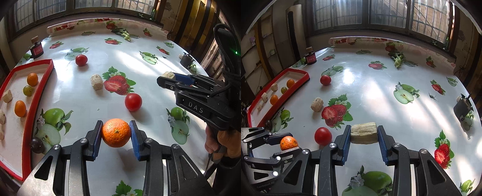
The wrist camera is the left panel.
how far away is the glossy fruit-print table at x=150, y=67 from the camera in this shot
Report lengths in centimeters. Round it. 27 cm
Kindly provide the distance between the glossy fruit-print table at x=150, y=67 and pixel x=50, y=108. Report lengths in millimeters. 295 mm
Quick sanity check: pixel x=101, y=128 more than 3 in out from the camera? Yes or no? yes
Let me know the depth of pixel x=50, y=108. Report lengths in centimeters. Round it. 15 cm
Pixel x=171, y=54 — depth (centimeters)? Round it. 40 cm
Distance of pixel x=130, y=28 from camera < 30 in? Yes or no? yes
